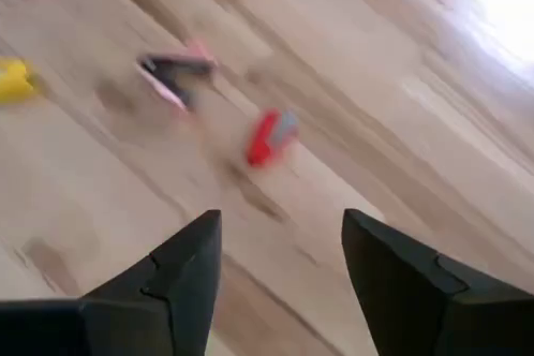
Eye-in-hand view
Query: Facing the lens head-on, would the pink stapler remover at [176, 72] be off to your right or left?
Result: Right.
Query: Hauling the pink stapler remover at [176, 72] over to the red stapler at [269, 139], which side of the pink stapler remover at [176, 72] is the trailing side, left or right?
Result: Left.
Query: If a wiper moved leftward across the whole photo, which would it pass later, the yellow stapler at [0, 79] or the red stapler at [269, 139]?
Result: The yellow stapler.
